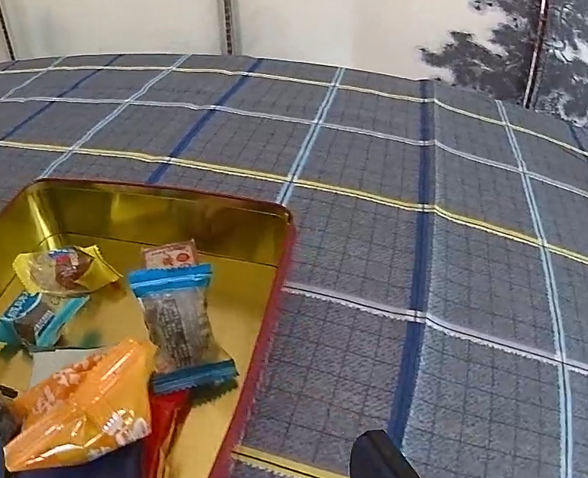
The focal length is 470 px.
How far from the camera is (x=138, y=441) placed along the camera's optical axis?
16.8cm

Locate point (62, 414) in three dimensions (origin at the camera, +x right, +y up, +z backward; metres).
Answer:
(-0.077, -0.059, -0.136)

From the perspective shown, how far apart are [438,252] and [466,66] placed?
483 millimetres

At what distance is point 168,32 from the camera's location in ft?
2.49

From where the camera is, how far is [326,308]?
268mm

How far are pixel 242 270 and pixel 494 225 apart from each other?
0.656ft

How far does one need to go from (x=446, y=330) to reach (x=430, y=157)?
0.644 ft

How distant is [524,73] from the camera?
0.64m

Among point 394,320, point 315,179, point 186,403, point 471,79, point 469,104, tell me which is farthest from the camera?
point 471,79

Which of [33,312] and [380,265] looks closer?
[33,312]

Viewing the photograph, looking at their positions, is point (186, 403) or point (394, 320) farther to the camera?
point (394, 320)

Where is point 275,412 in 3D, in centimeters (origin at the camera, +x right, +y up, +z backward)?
(-0.7, -8.2, -21.4)

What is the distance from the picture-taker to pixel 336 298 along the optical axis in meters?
0.27

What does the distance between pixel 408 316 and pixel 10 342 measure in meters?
0.23

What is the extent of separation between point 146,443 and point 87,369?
4.5 centimetres

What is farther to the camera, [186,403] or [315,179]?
[315,179]

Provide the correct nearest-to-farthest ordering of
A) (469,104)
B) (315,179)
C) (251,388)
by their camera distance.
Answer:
(251,388)
(315,179)
(469,104)

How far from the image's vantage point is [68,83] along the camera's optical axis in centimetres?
53.8

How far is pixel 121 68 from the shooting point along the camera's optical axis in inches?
22.52

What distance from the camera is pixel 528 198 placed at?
38.0 cm

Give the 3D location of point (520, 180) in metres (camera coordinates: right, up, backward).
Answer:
(0.212, 0.058, -0.400)

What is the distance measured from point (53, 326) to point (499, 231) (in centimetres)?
31.2

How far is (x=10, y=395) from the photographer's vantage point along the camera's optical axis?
192mm
